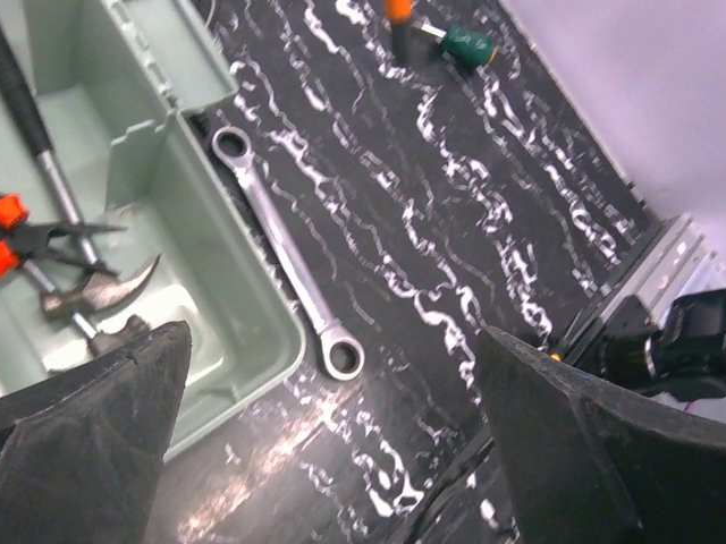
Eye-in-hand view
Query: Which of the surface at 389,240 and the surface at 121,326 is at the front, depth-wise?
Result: The surface at 121,326.
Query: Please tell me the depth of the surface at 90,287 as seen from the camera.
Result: Approx. 30.8 centimetres.
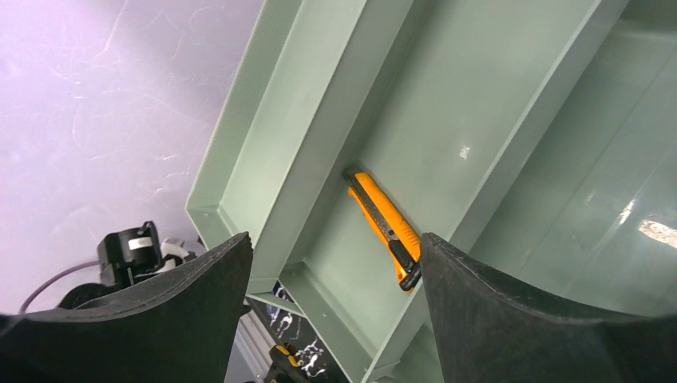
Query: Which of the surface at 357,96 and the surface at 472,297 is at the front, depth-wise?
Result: The surface at 472,297.
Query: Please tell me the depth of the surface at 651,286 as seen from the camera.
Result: Approx. 28.9 centimetres.
